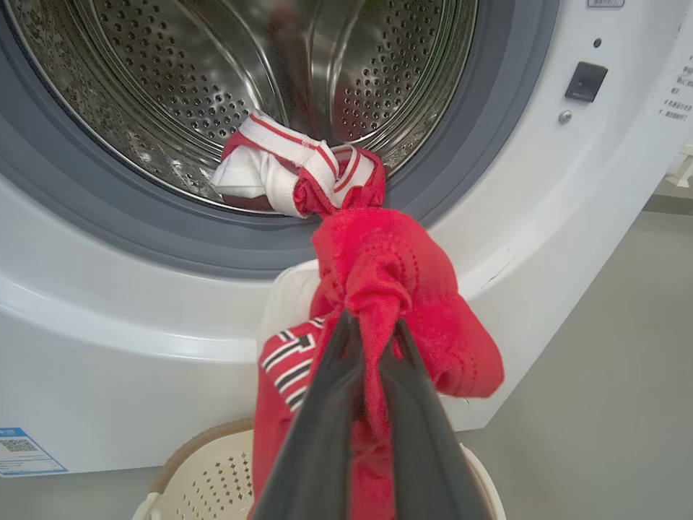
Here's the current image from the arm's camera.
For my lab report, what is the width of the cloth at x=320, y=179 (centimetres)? To fit around the cloth at x=320, y=179, the fingers should spread 6.2 centimetres.
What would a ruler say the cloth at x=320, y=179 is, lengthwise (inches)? The longest visible dimension of the cloth at x=320, y=179 is 5.8 inches.
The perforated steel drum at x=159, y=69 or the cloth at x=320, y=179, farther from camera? Between the perforated steel drum at x=159, y=69 and the cloth at x=320, y=179, the object deeper in the scene is the perforated steel drum.
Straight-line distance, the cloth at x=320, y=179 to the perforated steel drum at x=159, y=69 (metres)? Between the cloth at x=320, y=179 and the perforated steel drum at x=159, y=69, the distance is 0.409 metres.
